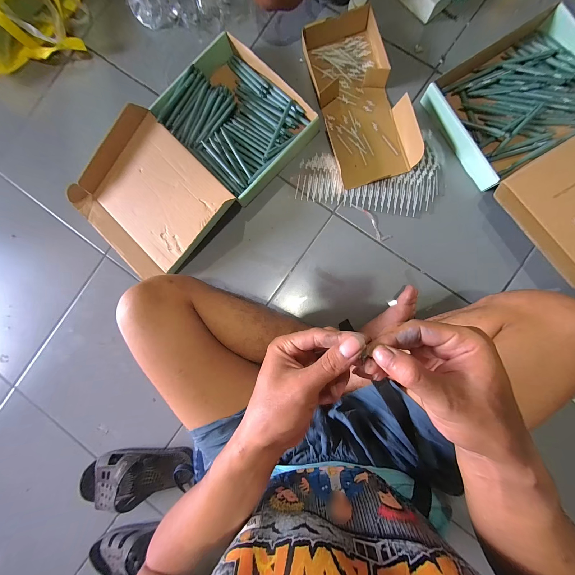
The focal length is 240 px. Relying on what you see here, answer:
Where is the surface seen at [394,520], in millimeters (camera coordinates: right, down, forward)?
(109, 239, 250)

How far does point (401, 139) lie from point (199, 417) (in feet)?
2.27

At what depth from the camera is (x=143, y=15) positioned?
593mm

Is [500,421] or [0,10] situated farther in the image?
[0,10]

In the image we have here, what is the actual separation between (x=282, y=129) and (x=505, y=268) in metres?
0.59

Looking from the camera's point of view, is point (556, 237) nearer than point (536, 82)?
Yes

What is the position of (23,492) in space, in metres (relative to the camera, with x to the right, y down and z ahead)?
(-0.719, 0.558, 0.665)

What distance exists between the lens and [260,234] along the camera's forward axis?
1.939 ft

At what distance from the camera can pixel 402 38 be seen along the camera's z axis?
1.948 feet

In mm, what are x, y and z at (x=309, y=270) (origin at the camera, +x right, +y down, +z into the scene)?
(52, -40, 569)

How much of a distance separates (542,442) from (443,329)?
67.3 cm

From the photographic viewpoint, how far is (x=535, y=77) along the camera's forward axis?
51.8cm

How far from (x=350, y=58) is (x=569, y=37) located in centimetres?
44.0

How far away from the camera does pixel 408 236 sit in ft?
1.83

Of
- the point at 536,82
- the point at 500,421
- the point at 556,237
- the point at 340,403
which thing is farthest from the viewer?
the point at 536,82

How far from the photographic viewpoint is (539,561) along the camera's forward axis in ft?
0.69

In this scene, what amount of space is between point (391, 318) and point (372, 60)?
594 mm

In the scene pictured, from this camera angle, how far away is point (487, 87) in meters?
0.53

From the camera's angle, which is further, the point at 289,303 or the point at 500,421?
the point at 289,303

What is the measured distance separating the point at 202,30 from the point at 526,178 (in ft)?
2.68

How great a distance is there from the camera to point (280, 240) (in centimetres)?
58.4

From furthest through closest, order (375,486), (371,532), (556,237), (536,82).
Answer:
(536,82)
(556,237)
(375,486)
(371,532)

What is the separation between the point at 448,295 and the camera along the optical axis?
535 mm
